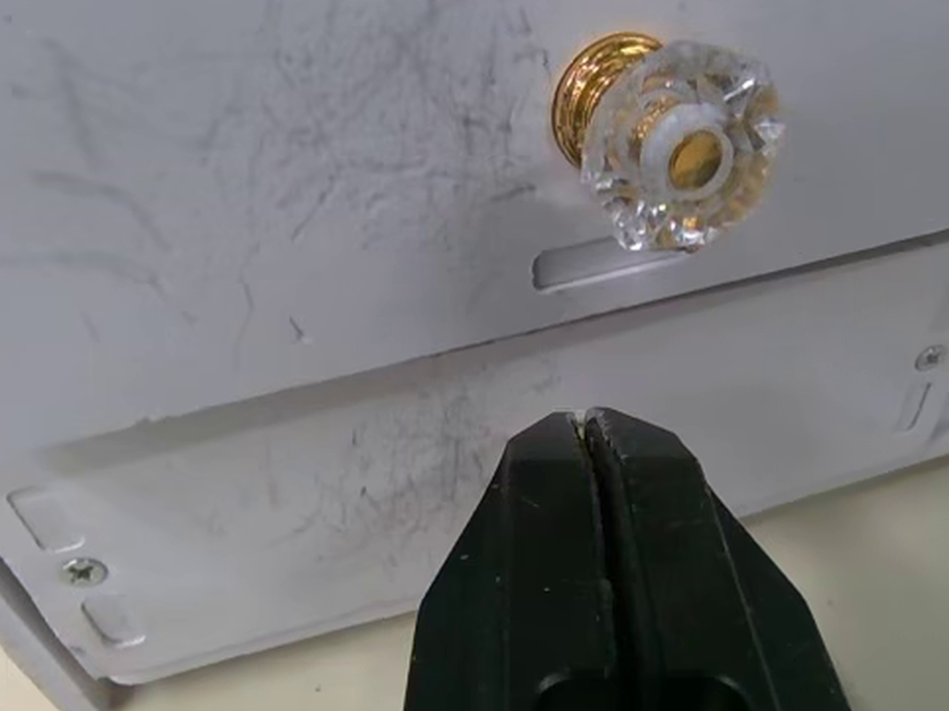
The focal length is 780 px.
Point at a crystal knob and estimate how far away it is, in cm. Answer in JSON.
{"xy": [670, 130], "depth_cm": 6.9}
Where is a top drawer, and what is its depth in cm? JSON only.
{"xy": [237, 156], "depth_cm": 7.0}
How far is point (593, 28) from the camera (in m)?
0.074
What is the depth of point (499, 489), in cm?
8.0
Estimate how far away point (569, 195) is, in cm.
8.1
